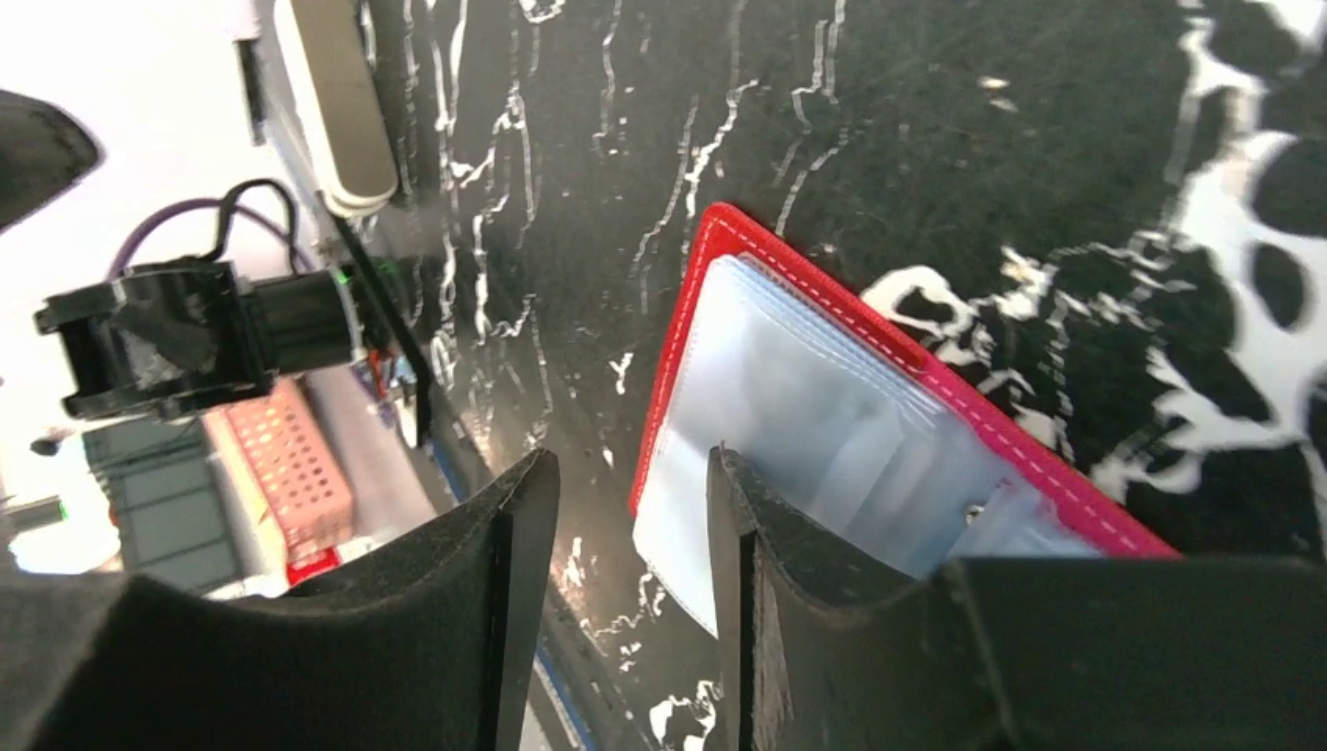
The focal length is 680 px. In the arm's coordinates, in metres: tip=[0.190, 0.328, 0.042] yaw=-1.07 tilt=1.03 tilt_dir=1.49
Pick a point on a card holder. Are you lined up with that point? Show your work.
Card holder: pixel (794, 382)
Spot straight below the gripper: (689, 442)
Gap right in the image ≈ 0.029 m
Gap up in the image ≈ 0.024 m
Image right, in the arm's axes = (cos(yaw), sin(yaw)) = (cos(-1.07), sin(-1.07)) = (0.480, -0.877)
Image up, in the arm's axes = (-sin(yaw), cos(yaw)) = (0.877, 0.480)
Move = gap right × image right + gap up × image up = 0.029 × (0.480, -0.877) + 0.024 × (0.877, 0.480) = (0.035, -0.014) m
Target = tip + move = (0.190, 0.328) + (0.035, -0.014) = (0.225, 0.314) m
Distance to move = √(0.035² + (-0.014)²) = 0.038 m
Lined up (within 0.02 m)? 0.038 ≥ 0.02, so no
